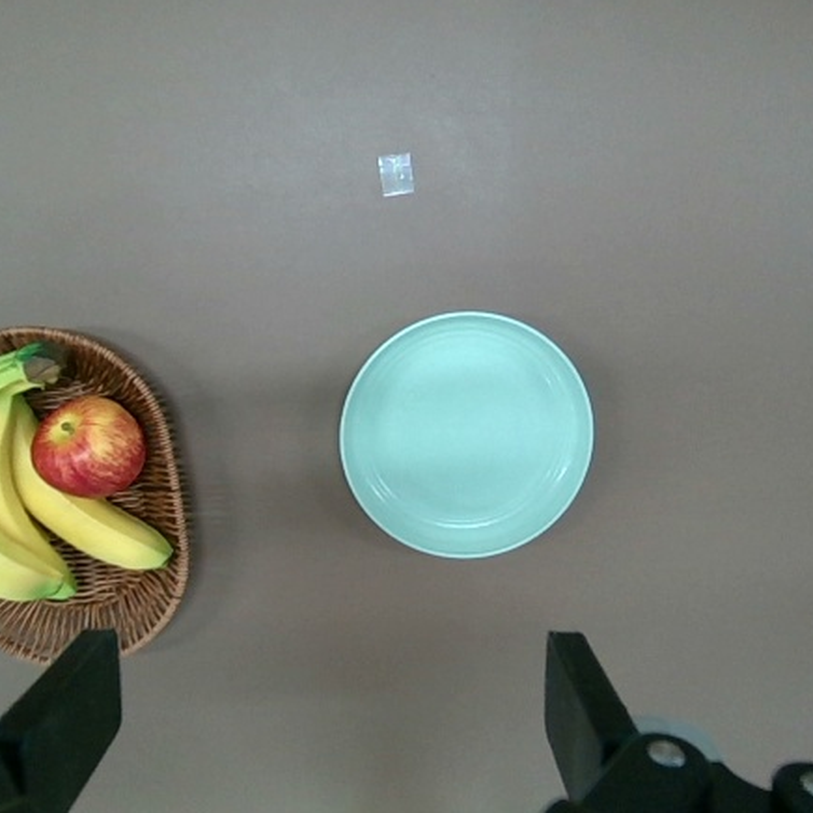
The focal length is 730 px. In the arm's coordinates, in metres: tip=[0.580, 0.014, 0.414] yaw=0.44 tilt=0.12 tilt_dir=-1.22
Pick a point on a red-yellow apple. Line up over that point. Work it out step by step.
Red-yellow apple: at (90, 448)
Where the gripper would land: (372, 345)
Offset right in the picture: about -0.202 m
Offset up in the picture: about -0.058 m
Picture right, in the arm's axes = (cos(yaw), sin(yaw)) = (cos(0.44), sin(0.44)) = (0.905, 0.426)
Picture up, in the arm's axes = (-sin(yaw), cos(yaw)) = (-0.426, 0.905)
Move = offset right * picture right + offset up * picture up = -0.202 * (0.905, 0.426) + (-0.058) * (-0.426, 0.905) = (-0.158, -0.139) m
Goal = tip + move = (0.580, 0.014) + (-0.158, -0.139) = (0.422, -0.125) m
Length of the move = sqrt((-0.158)^2 + (-0.139)^2) = 0.210 m
Lined up before the move (within 0.02 m)? 0.210 >= 0.02, so no
